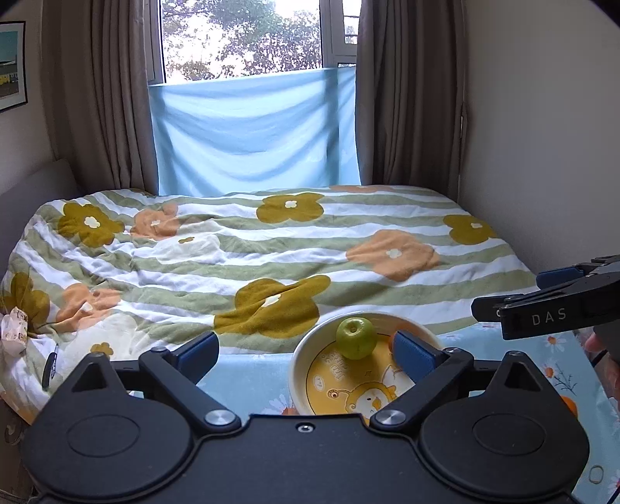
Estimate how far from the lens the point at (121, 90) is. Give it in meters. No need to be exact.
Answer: About 1.01 meters
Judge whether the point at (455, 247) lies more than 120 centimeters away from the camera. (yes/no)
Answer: No
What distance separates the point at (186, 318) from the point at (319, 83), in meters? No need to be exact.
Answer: About 1.28 meters
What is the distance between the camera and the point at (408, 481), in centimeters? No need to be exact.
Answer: About 4 centimeters
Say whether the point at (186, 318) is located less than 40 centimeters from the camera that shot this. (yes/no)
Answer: No
